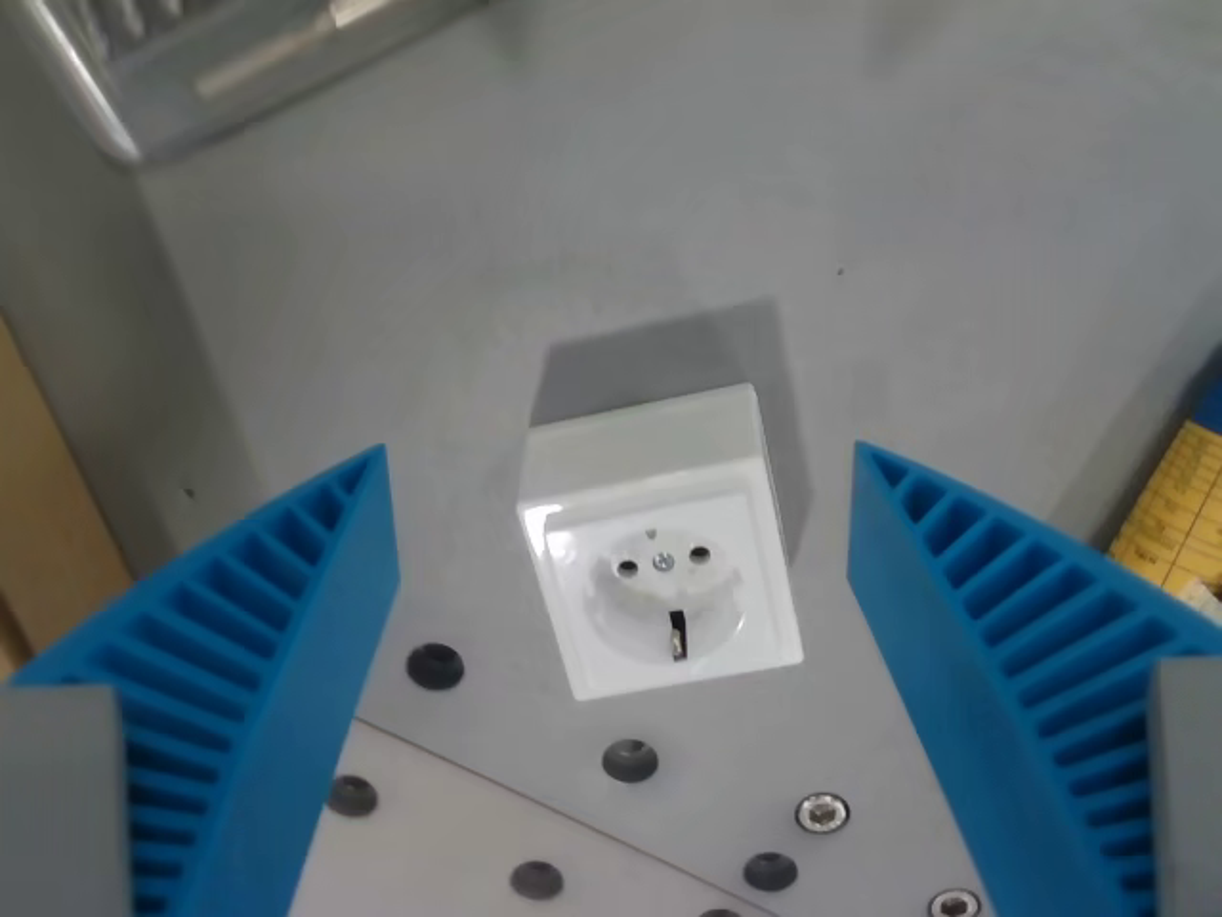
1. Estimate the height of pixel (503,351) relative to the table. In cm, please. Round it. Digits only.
0
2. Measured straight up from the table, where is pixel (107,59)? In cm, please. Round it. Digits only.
2
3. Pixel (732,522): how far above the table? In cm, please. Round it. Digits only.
5
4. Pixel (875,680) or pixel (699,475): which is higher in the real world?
pixel (699,475)
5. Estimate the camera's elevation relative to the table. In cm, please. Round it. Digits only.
29
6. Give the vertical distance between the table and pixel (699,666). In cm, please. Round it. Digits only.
5
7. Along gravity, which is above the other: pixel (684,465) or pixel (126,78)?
pixel (684,465)
